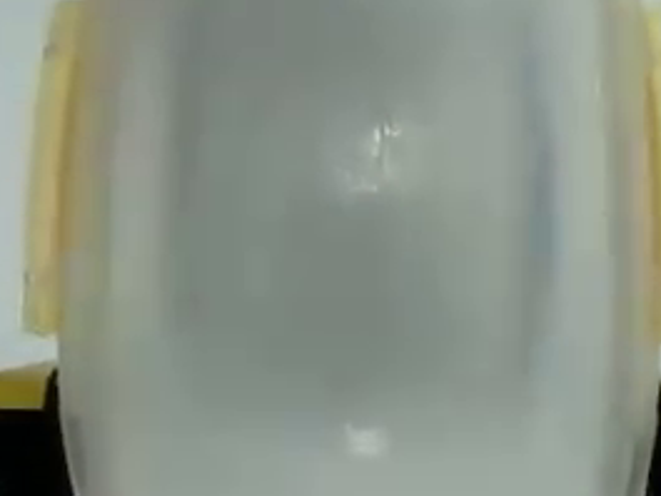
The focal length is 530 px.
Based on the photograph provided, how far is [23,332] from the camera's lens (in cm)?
16.0

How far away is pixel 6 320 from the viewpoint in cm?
16.0

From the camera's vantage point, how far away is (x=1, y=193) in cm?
15.9

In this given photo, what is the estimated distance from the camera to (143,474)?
9.4cm

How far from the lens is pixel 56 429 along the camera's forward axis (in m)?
0.08

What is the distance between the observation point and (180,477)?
0.10m

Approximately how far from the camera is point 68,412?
8.6 centimetres

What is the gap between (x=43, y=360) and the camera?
16.0 cm

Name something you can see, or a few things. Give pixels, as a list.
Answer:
- clear plastic container [367,163]
